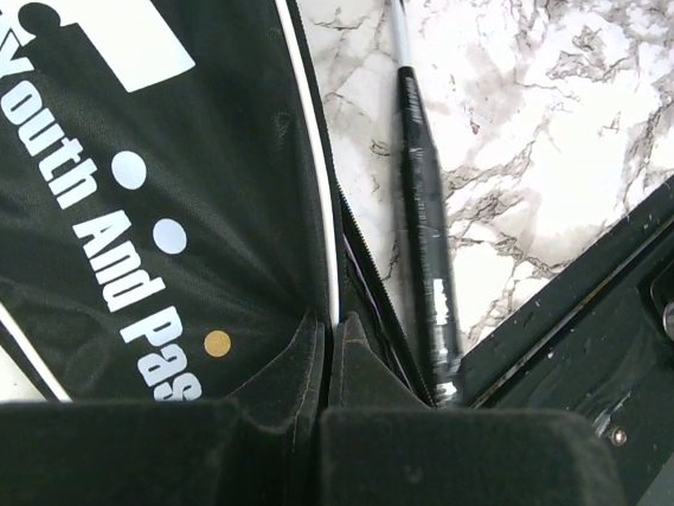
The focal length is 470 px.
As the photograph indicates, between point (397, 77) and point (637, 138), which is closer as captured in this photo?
point (397, 77)

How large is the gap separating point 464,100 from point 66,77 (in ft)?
0.687

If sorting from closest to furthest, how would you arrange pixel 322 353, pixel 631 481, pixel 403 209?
pixel 322 353 < pixel 403 209 < pixel 631 481

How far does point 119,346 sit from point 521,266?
0.226 meters

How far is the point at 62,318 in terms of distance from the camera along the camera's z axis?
0.528 ft

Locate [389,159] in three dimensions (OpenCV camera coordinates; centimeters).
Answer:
(2.9, -5.1, 25.3)

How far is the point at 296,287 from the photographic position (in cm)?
15.0

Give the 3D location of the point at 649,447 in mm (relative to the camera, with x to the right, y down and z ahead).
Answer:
(214, 133, 303)

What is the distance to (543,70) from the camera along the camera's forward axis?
309mm

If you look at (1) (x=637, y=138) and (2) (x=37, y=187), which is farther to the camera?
(1) (x=637, y=138)

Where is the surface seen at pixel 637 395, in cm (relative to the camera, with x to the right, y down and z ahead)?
(20.6, 9.7, 30.4)

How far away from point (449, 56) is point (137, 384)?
0.244 m

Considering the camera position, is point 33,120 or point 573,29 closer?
point 33,120

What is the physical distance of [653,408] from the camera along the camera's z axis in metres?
0.308

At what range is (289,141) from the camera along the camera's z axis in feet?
0.481

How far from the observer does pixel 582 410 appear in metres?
0.287

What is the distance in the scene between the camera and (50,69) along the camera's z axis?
0.161m

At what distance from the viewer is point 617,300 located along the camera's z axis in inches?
12.31

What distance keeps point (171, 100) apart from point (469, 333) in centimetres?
19.2

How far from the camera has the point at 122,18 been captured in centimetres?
15.8

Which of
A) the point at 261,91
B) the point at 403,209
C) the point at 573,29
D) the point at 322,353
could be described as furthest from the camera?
the point at 573,29

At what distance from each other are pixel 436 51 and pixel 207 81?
6.57 inches

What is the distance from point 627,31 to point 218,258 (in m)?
0.370
